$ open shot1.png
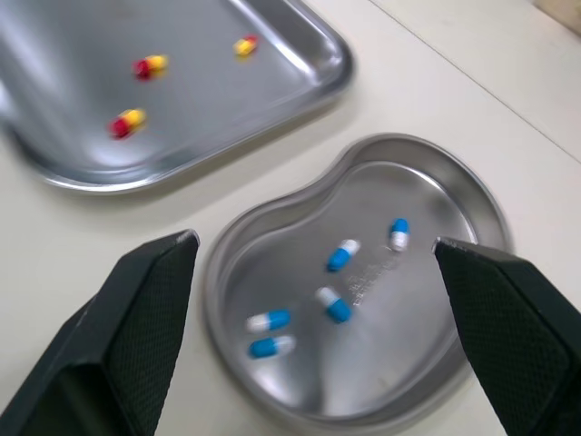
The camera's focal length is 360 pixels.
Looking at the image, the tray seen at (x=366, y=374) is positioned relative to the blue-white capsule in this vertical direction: down.
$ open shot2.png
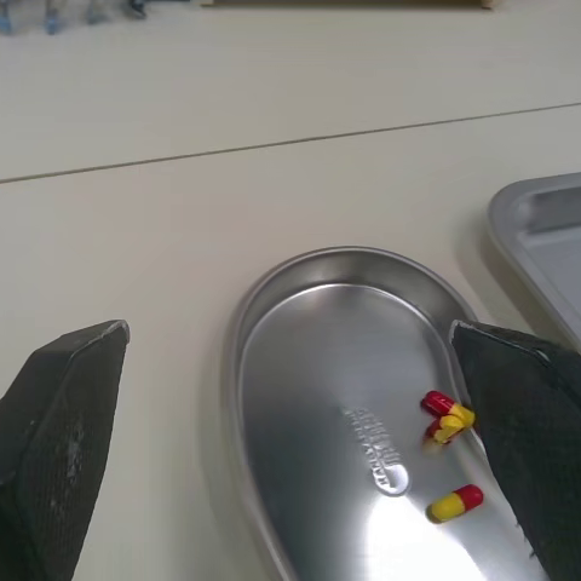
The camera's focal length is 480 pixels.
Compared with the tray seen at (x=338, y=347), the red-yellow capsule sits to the right in the photo.
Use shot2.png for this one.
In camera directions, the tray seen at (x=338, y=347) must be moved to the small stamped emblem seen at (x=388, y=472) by 1.4 centimetres right, 4.5 centimetres down and 3.2 centimetres back.
